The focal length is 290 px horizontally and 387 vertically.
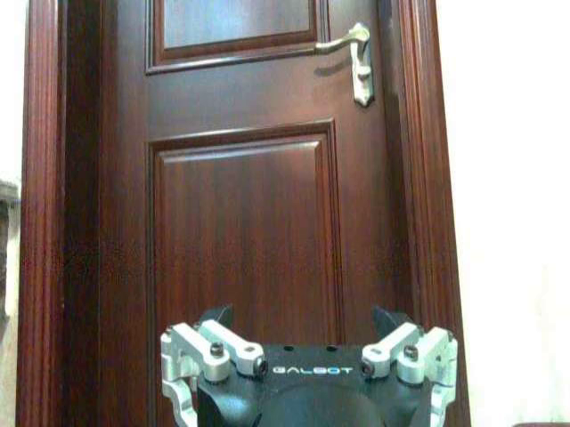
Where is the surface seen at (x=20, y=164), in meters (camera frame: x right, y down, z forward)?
(-0.563, -0.084, 0.602)

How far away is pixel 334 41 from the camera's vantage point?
681 mm

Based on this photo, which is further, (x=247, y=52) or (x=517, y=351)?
(x=247, y=52)

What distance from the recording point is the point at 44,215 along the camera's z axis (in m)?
0.58

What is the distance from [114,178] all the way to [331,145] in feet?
1.72

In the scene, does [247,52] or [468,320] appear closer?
[468,320]

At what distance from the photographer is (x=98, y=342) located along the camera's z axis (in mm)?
666

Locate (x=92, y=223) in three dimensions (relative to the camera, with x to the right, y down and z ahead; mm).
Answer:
(-456, 11, 667)

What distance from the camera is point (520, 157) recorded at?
527mm

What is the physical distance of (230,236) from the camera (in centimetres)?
67.1

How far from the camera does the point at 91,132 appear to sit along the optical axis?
26.74 inches

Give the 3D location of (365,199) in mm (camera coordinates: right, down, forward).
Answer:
(172, -30, 647)

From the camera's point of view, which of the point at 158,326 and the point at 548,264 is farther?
the point at 158,326

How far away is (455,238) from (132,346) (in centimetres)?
70.5

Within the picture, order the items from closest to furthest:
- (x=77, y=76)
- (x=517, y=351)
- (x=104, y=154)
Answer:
(x=517, y=351) → (x=77, y=76) → (x=104, y=154)

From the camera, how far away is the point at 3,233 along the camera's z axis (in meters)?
0.56

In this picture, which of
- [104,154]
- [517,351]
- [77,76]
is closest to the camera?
[517,351]

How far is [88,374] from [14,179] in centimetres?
34.7

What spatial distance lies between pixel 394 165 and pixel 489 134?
0.558 feet

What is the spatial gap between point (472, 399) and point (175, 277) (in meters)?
0.63

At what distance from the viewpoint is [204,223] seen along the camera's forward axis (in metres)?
0.68

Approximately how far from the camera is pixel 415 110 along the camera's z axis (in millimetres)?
540

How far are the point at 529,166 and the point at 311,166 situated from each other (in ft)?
1.36
